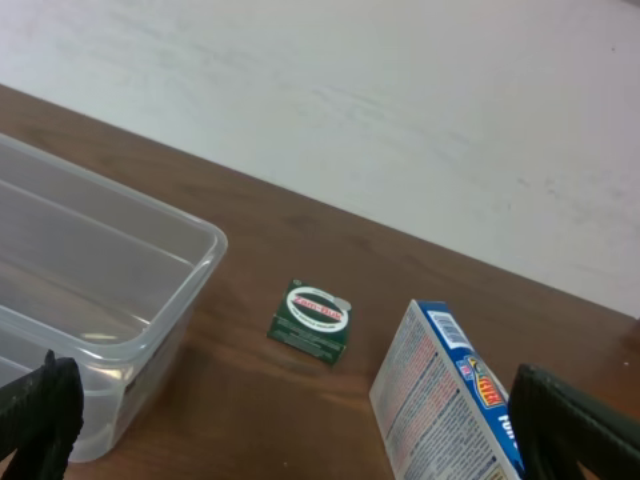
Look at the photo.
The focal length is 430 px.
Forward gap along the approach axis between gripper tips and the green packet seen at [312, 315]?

230 mm

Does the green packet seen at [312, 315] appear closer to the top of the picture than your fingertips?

Yes

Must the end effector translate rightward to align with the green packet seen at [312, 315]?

Yes

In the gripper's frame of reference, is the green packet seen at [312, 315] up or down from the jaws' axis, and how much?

Down 137 mm

